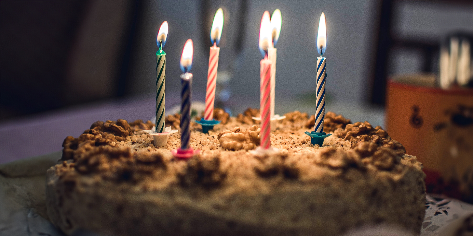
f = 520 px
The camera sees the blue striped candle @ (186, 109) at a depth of 0.33 meters.
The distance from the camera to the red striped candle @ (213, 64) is 0.39 meters.
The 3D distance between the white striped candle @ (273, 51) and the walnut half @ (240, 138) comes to 0.07 meters.
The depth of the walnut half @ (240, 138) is 0.37 meters.
